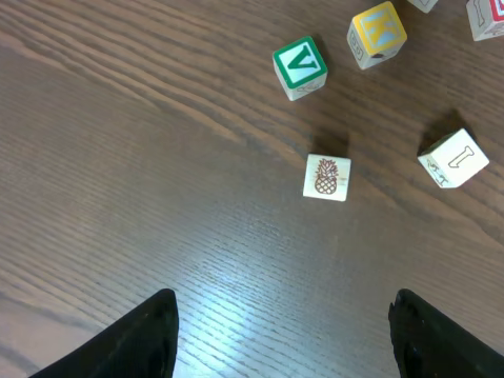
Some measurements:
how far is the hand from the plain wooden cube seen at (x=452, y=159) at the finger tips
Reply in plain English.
About 190 millimeters from the plain wooden cube seen at (x=452, y=159).

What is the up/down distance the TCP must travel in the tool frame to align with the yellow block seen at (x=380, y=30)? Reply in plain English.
Should be 68 millimeters up.

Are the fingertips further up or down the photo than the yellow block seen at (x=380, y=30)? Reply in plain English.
The fingertips are further down in the photo.

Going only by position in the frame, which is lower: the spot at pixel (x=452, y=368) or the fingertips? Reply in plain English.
In the frame, the spot at pixel (x=452, y=368) appears lower than the fingertips.

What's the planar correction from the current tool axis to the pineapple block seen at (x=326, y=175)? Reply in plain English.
The alignment correction needed for the pineapple block seen at (x=326, y=175) in the tool frame is 32 millimeters to the right and 23 millimeters down.

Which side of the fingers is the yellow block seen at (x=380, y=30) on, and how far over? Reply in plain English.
Probably 69 millimeters to the right.

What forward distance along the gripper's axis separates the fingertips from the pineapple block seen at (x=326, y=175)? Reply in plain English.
147 millimeters.

